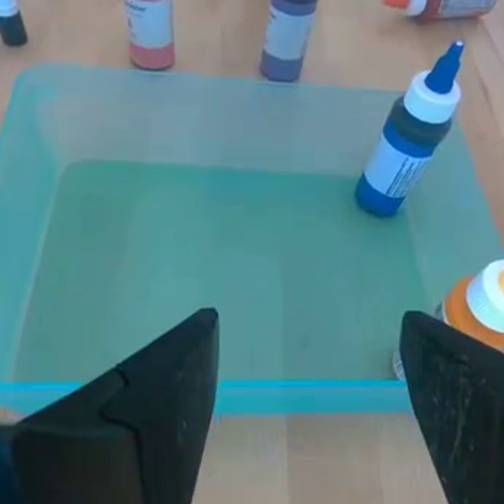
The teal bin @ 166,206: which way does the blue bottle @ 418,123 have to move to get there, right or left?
Left

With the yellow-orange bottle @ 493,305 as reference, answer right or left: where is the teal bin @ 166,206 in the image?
Left

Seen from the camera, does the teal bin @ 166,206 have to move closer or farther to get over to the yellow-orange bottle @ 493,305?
Closer

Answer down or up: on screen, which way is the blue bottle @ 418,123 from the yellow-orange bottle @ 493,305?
Up

